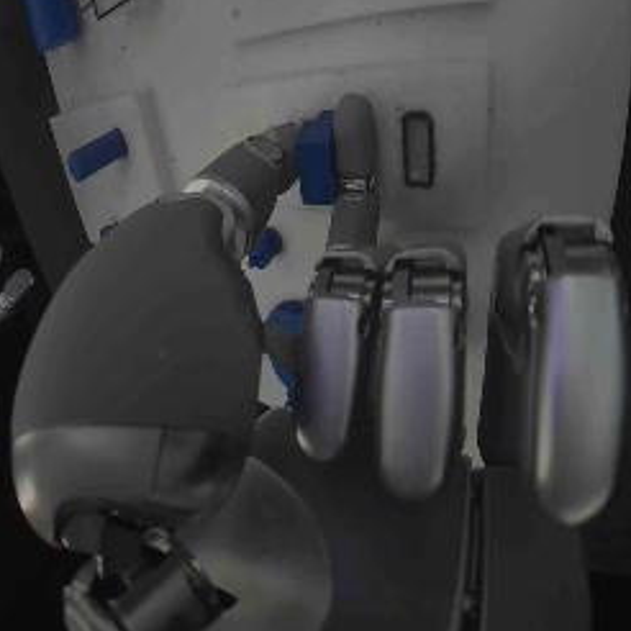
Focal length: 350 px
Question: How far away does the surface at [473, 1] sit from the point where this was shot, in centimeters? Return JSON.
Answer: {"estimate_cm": 8.3}

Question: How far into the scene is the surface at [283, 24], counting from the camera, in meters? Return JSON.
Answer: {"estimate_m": 0.114}

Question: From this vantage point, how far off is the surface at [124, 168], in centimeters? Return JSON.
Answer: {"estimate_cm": 20.5}

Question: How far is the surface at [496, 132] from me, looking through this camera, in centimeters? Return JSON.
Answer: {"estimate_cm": 10.9}

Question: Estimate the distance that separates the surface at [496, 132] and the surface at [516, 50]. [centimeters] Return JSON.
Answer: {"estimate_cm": 2.5}

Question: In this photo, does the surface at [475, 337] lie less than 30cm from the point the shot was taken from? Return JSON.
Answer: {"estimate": true}

